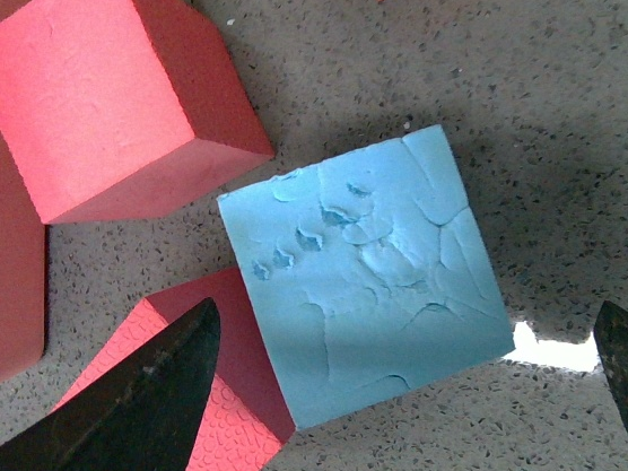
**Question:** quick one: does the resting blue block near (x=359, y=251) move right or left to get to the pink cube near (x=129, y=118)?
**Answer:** Left

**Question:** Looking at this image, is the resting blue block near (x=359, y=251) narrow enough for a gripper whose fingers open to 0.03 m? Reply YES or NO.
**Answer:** NO

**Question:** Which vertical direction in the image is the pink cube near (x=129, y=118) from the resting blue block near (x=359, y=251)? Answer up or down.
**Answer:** Up

